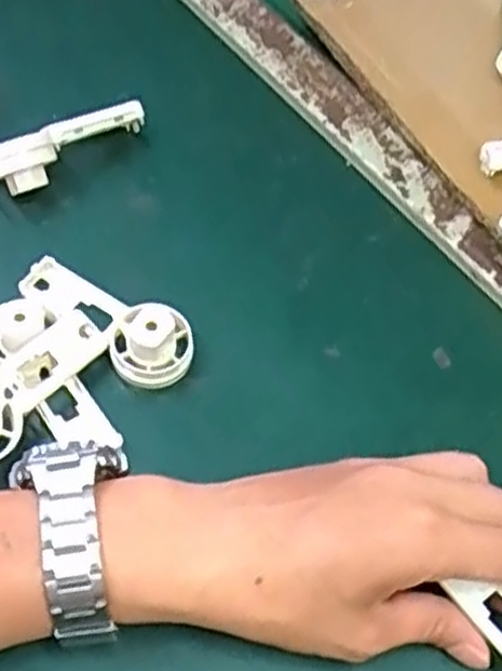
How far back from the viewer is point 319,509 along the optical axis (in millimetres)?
315

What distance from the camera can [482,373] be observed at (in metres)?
0.435

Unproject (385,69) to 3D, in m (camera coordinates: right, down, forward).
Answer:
(0.081, -0.158, 0.538)

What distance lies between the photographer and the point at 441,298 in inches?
17.89

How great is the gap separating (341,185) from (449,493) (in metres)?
0.212

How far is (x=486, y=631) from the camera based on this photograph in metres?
0.344

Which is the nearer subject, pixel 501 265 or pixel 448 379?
pixel 448 379

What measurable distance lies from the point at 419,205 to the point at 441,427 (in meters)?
0.137

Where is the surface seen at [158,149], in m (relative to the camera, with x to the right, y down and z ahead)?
(-0.052, -0.103, 0.486)

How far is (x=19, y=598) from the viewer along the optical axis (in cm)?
29.6

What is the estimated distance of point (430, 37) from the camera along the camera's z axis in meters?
0.563

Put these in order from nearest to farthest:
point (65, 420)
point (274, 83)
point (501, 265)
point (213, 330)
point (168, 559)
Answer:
point (168, 559) < point (65, 420) < point (213, 330) < point (501, 265) < point (274, 83)

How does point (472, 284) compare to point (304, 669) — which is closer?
point (304, 669)

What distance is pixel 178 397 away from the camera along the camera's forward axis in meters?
0.413

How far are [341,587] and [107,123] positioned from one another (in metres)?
0.285

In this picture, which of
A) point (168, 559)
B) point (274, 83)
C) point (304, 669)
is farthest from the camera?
point (274, 83)

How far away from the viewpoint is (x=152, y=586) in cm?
30.1

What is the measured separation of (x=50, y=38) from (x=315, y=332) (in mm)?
260

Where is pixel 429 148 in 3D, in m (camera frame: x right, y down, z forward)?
(0.101, -0.105, 0.503)

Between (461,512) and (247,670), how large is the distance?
0.346ft

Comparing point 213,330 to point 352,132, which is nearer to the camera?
point 213,330

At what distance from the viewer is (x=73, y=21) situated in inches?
21.98

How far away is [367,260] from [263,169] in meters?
0.076
